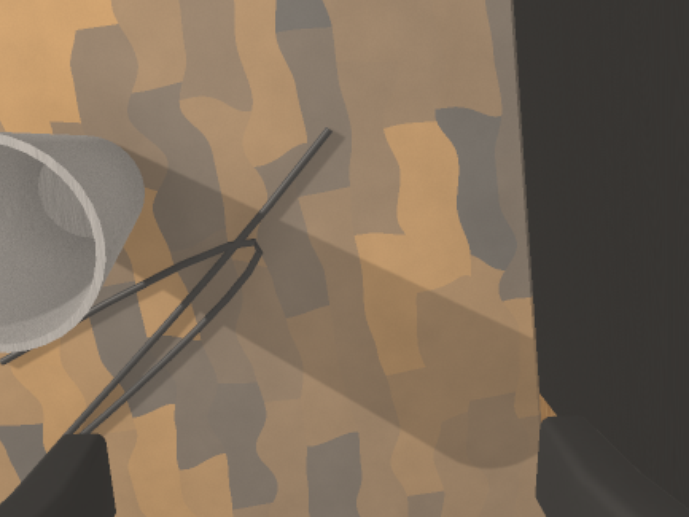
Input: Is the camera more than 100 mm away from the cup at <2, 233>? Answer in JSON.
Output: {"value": true}
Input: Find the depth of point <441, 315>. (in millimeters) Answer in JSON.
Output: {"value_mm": 313}
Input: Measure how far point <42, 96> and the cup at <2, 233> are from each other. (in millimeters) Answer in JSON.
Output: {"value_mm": 67}
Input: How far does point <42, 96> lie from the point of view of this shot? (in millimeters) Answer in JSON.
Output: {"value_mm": 265}
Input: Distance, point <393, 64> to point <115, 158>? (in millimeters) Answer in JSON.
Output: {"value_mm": 130}
